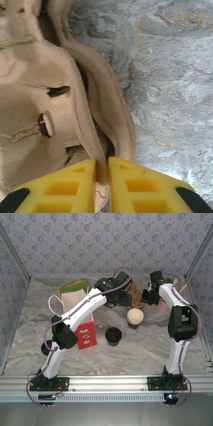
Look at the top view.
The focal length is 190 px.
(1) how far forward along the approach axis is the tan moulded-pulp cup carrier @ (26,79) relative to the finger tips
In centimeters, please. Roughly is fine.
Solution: 5 centimeters.
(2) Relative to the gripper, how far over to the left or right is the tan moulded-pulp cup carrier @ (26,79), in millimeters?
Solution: Looks like 49 millimeters left.
